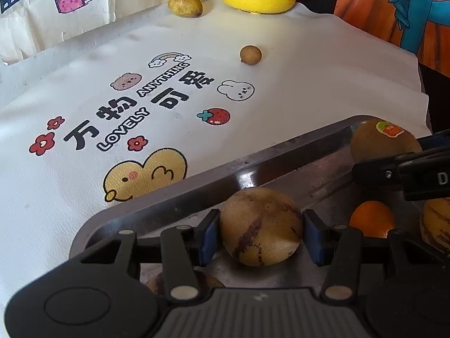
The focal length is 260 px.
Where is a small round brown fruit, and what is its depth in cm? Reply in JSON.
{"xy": [250, 54], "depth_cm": 32.6}
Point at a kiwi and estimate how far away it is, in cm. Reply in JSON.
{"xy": [383, 141], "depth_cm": 17.7}
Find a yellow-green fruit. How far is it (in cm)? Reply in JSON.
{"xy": [185, 2], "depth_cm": 41.9}
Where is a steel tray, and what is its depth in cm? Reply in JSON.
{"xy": [195, 190], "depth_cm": 17.2}
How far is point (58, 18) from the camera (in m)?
0.239
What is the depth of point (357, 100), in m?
0.313
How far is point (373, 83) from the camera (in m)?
0.353
